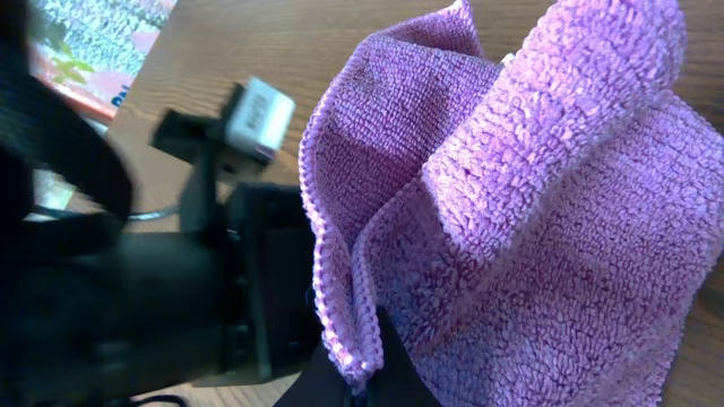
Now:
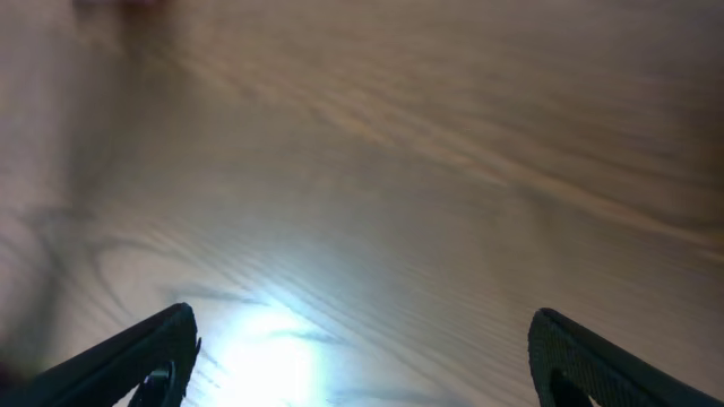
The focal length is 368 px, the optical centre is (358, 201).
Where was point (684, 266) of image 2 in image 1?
out of view
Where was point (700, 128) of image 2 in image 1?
out of view
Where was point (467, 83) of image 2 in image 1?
out of view
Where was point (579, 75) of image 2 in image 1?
out of view
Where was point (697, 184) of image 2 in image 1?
out of view
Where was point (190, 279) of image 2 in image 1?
out of view
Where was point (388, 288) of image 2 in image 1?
out of view
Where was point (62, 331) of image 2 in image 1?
out of view
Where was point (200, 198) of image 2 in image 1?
out of view
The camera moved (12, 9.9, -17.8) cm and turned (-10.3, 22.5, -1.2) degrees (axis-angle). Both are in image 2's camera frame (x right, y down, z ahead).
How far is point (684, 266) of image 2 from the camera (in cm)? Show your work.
In image 1: out of view, so can't triangulate
Depth ≈ 28.0 cm
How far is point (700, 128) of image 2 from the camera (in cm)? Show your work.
In image 1: out of view, so can't triangulate
Depth ≈ 29.6 cm
